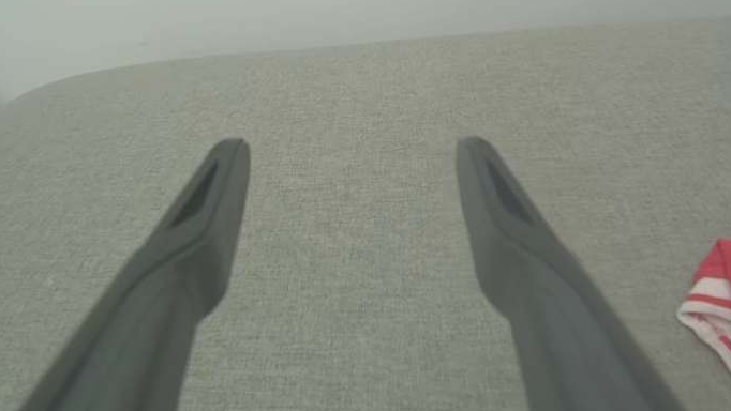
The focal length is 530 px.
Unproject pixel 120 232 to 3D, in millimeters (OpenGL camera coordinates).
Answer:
(-127, -14, -280)

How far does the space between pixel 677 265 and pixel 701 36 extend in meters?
0.237

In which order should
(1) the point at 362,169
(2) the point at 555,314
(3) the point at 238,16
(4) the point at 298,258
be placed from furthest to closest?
(3) the point at 238,16, (1) the point at 362,169, (4) the point at 298,258, (2) the point at 555,314

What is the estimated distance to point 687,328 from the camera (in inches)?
7.83

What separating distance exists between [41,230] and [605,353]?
30.8 centimetres

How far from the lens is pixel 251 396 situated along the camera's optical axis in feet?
0.678

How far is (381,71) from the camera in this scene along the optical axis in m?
0.381

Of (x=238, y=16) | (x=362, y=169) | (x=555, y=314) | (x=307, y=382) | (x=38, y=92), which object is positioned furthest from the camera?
(x=238, y=16)

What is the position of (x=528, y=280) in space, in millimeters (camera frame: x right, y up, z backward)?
(23, -10, -76)

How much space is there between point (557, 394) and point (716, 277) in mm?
173

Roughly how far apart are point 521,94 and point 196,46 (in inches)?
19.35

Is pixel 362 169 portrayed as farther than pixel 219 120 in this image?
No

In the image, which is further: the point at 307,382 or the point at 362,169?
the point at 362,169

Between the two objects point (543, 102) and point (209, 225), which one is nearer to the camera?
point (209, 225)

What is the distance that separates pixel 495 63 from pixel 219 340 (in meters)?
0.261

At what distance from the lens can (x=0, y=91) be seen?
0.761 meters

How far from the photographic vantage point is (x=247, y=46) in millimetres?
662

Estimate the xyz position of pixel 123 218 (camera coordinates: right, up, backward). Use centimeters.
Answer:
(-12.9, -0.7, -28.9)

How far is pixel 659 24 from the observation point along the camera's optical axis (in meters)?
0.388

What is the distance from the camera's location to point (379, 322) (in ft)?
0.721

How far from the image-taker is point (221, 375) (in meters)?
0.215

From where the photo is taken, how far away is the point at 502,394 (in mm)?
194

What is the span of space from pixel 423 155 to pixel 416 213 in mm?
45
